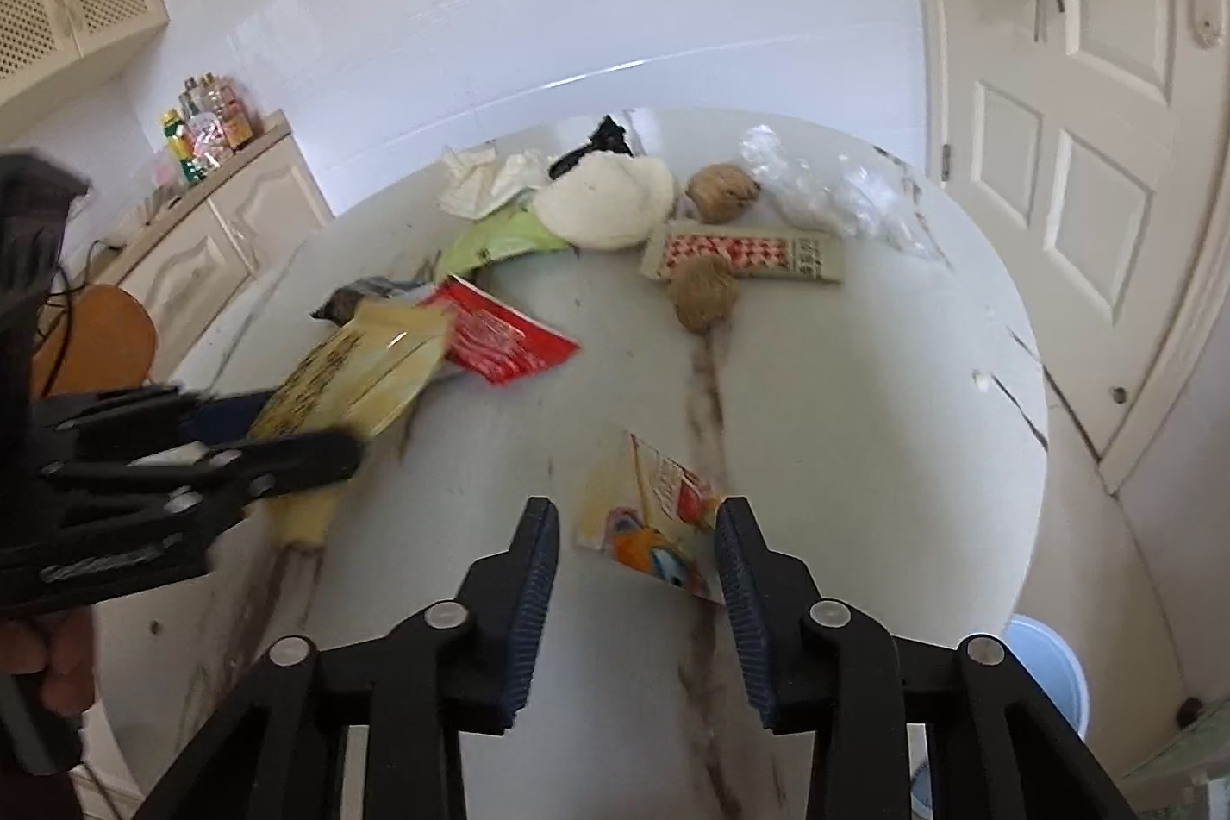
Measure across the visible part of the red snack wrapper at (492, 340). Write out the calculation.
Real span ≈ 3.0 cm
Edges: (474, 373), (511, 308)
Span in pixels = √((511 − 474)² + (373 − 308)²) = 75 px
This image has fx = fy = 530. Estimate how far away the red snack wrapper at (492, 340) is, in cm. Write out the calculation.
Depth = focal length × real span / span in pixels = 530 × 3.0 / 75 = 21.2 cm
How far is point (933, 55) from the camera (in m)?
1.012
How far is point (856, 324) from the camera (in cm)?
17.8
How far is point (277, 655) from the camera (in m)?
0.061
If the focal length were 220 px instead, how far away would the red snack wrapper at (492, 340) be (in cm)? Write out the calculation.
Depth = focal length × real span / span in pixels = 220 × 3.0 / 75 = 8.8 cm
